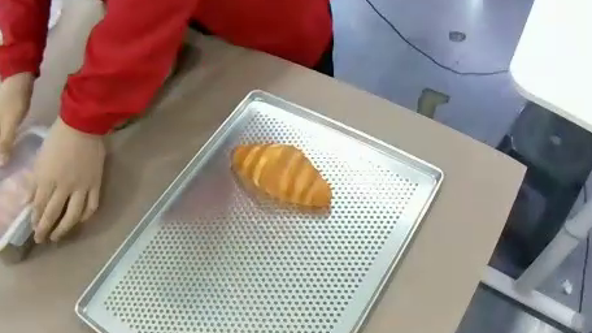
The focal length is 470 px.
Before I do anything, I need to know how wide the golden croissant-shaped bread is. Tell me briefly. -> About 6.7 cm across.
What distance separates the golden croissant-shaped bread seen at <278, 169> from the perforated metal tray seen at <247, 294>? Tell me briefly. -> Just about 15.5 cm.
